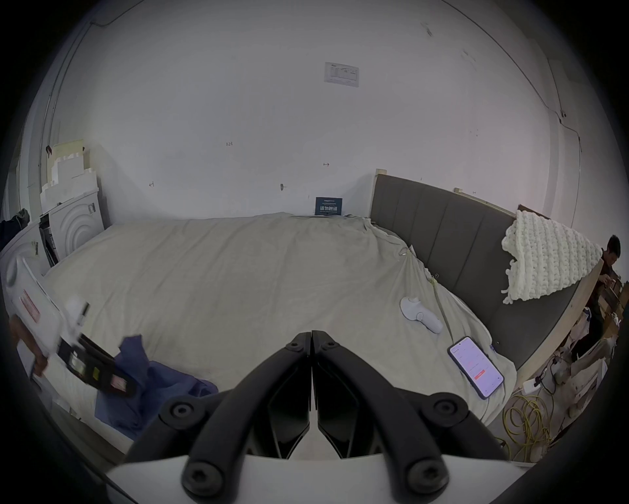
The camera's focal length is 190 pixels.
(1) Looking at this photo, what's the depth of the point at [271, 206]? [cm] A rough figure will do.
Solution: ~116cm
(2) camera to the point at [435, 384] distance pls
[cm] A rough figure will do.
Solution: ~26cm
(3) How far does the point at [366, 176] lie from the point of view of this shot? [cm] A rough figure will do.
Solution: ~115cm
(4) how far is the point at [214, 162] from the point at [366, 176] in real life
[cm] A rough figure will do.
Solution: ~99cm
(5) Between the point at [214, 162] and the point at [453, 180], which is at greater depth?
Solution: The point at [453, 180]
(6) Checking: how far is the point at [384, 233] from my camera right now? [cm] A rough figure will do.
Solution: ~85cm
